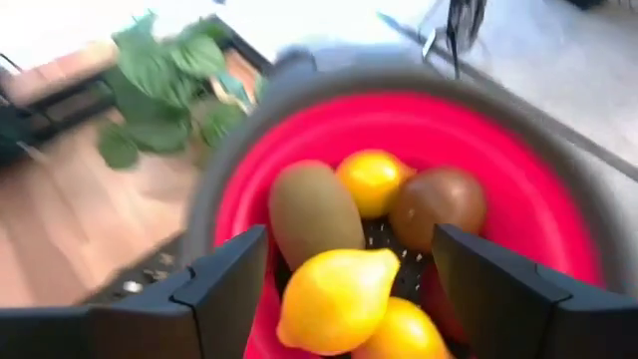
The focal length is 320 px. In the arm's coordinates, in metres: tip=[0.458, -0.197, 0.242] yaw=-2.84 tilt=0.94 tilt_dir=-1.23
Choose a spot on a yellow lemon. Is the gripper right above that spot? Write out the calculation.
Yellow lemon: at (334, 297)
Going straight down, the gripper lands at: (353, 269)
Offset right in the picture ≈ -0.009 m
Offset up in the picture ≈ -0.012 m
Picture right, in the arm's axes = (cos(yaw), sin(yaw)) = (cos(-2.84), sin(-2.84)) = (-0.955, -0.297)
Picture up, in the arm's axes = (-sin(yaw), cos(yaw)) = (0.297, -0.955)
Move = offset right × picture right + offset up × picture up = -0.009 × (-0.955, -0.297) + (-0.012) × (0.297, -0.955) = (0.005, 0.014) m
Goal = tip + move = (0.458, -0.197) + (0.005, 0.014) = (0.463, -0.183) m
Length of the move = √(0.005² + 0.014²) = 0.015 m
Lined up (within 0.02 m)? 0.015 < 0.02, so yes
